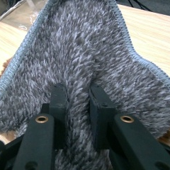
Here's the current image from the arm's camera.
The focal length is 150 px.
Report the point-to-point distance between pixel (x=56, y=120) and the cloth at (x=82, y=60). Give it in meters.
0.043 metres
What distance separates the cloth at (x=82, y=60) from the camera? Give it in meters.
0.098 metres
Is the camera closer to pixel (x=134, y=20) than to pixel (x=56, y=120)?
No
Does pixel (x=31, y=66) or pixel (x=113, y=124) sit farther from the camera?
Pixel (x=31, y=66)
